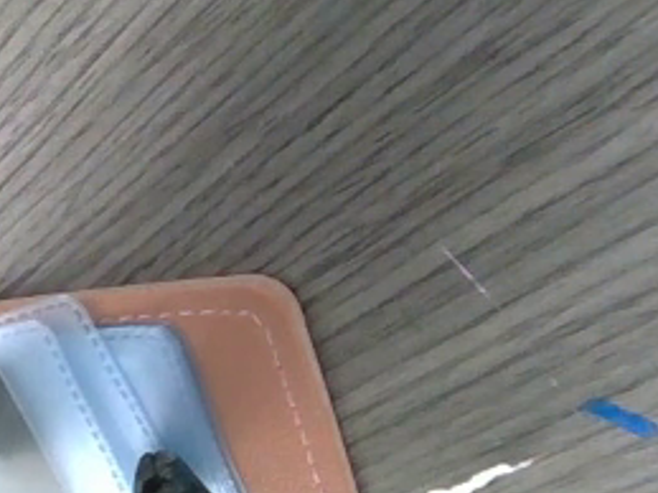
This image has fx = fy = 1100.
(1) Range to the spot at (161,476)?
Solution: 128 mm
(2) The spot at (580,171) or the spot at (120,402), farther from camera?
Solution: The spot at (120,402)
(3) Work out how far the spot at (118,402) is from the spot at (430,219).
Solution: 48 mm
